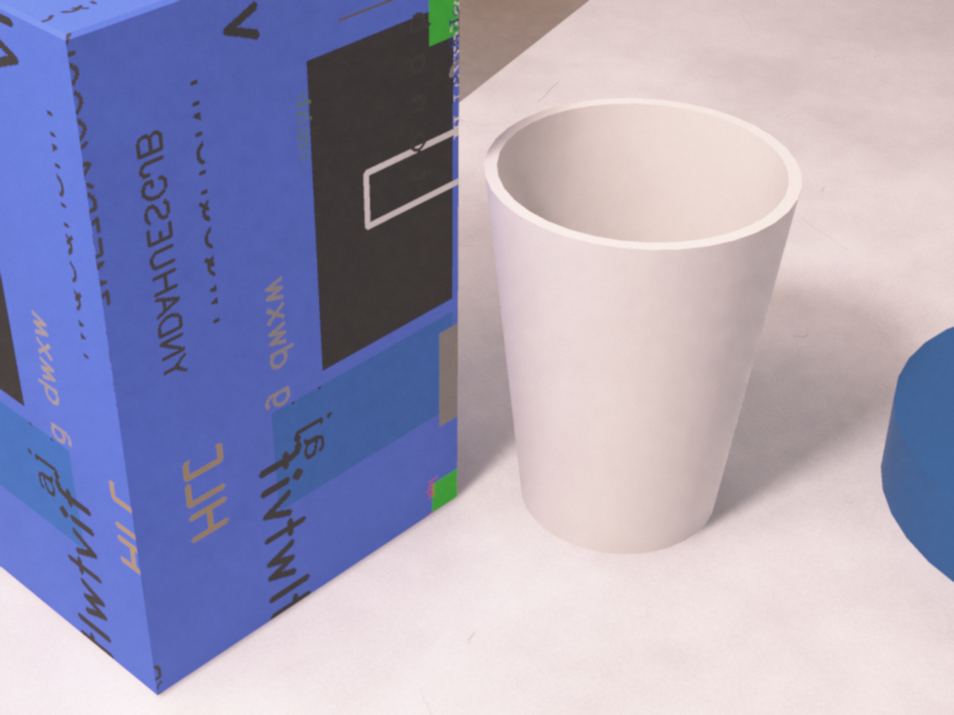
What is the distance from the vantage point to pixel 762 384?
0.494 m

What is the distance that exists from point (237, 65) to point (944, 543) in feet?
0.714

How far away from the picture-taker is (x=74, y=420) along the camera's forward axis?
35.7 cm

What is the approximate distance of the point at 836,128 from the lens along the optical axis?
63.1cm

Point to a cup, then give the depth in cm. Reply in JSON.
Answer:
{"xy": [633, 315], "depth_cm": 37.9}

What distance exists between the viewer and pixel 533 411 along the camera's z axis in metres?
0.414

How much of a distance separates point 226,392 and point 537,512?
4.28 inches

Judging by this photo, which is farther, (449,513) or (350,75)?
(449,513)

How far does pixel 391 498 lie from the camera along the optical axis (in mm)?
426

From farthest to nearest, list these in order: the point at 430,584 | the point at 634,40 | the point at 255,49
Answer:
1. the point at 634,40
2. the point at 430,584
3. the point at 255,49

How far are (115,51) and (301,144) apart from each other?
5.5 cm

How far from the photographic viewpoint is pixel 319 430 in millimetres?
393

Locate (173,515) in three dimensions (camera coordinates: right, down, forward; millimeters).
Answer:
(-67, 35, 367)

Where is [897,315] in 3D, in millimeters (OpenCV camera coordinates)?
(132, -13, 525)

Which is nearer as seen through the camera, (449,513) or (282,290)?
(282,290)

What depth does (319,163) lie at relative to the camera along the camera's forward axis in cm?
35.5

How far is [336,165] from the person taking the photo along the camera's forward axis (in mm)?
360

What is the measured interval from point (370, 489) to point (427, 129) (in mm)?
95
